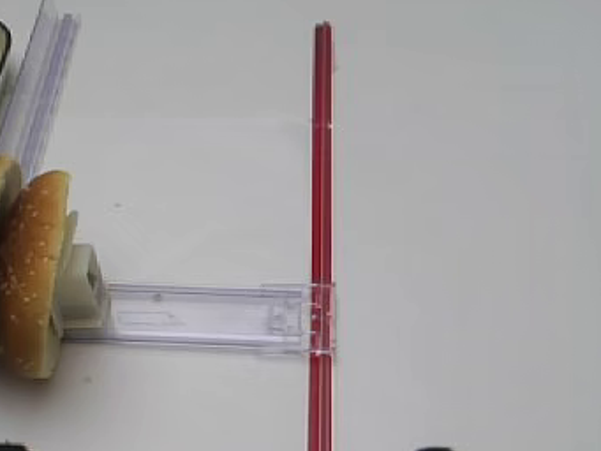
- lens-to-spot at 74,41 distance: 52.5 cm
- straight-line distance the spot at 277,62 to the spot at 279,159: 7.9 cm
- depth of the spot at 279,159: 46.6 cm
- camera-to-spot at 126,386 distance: 37.5 cm
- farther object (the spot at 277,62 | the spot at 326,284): The spot at 277,62
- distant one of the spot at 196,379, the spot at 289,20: The spot at 289,20
